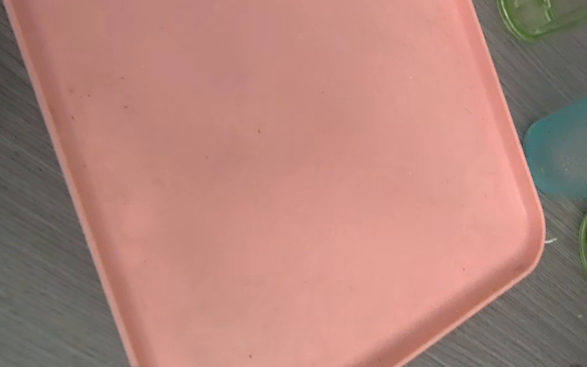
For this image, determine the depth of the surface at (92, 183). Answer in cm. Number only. 21.8
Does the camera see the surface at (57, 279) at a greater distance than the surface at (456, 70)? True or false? False.
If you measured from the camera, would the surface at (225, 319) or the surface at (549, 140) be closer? surface at (225, 319)
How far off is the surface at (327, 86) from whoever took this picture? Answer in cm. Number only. 26.2
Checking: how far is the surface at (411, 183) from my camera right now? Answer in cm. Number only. 27.4
